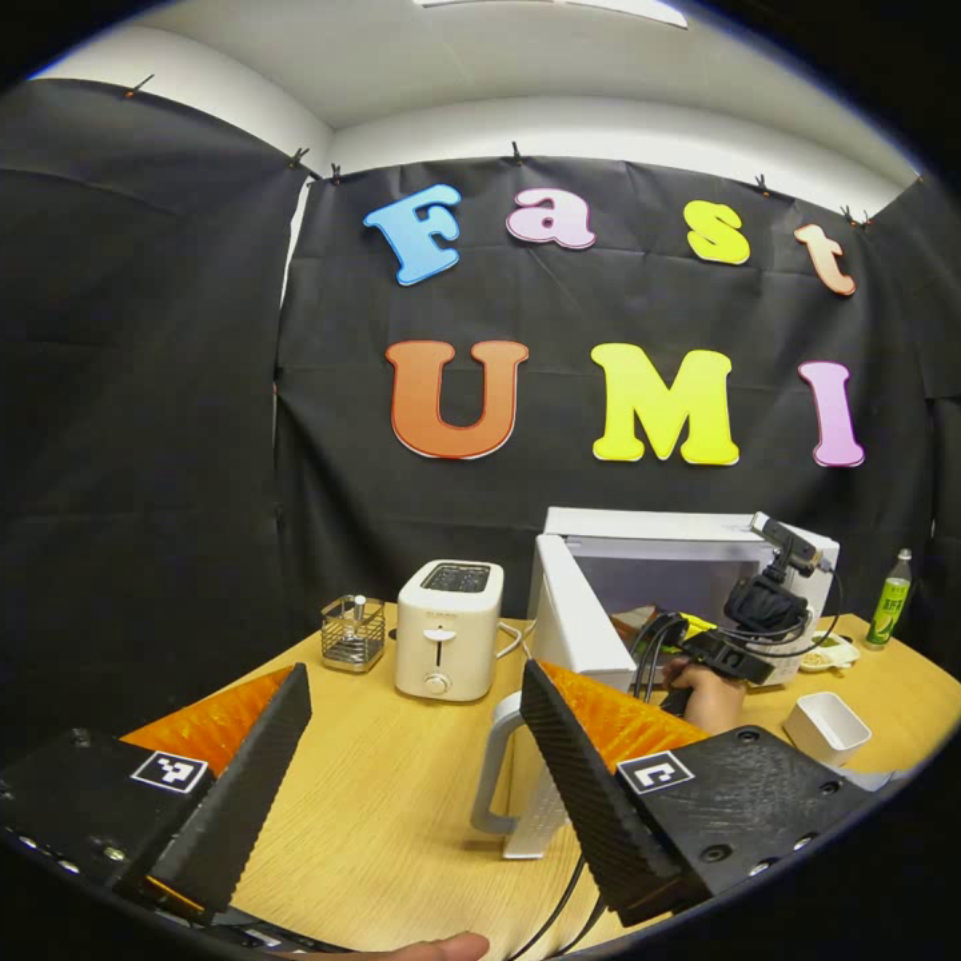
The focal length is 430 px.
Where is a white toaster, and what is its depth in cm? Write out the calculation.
Pixel: (453, 591)
Opposite edges: (398, 626), (497, 633)
Span in pixels = sqrt((497 - 398)^2 + (633 - 626)^2) = 99 px
Physical span ≈ 11.9 cm
Depth = focal length * physical span / span in pixels = 430 * 11.9 / 99 = 51.7 cm
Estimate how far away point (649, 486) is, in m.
0.849
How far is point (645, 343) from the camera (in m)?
0.843
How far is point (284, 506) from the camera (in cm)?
97.7
